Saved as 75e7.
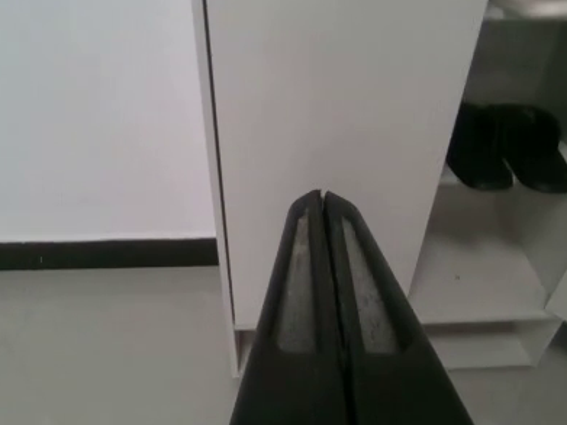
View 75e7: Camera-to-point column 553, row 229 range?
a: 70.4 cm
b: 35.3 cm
a: 70.4 cm
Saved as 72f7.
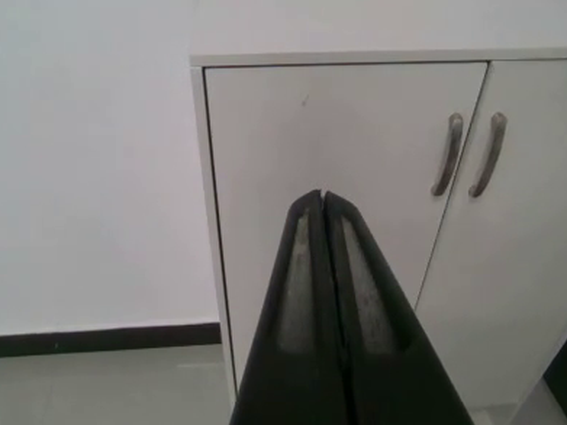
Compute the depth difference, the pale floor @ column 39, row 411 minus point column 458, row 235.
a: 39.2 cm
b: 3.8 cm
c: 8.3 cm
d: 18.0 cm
a: 39.2 cm
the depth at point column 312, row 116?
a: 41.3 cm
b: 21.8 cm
a: 41.3 cm
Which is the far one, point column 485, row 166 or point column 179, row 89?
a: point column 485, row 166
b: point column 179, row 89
b: point column 179, row 89
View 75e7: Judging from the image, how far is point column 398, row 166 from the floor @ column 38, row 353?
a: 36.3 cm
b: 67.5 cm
b: 67.5 cm
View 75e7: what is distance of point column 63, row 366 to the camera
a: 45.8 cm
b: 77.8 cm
b: 77.8 cm
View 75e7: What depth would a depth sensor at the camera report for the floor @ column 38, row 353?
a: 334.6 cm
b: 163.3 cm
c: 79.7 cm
c: 79.7 cm
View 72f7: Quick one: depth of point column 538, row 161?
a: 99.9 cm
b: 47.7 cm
b: 47.7 cm
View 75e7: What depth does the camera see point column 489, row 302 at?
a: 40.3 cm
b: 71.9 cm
b: 71.9 cm
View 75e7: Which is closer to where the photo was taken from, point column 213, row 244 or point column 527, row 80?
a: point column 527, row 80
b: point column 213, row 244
a: point column 527, row 80
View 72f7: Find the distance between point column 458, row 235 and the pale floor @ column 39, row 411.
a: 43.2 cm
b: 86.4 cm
b: 86.4 cm
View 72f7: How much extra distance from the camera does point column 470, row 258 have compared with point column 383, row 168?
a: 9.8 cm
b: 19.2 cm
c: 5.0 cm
a: 9.8 cm
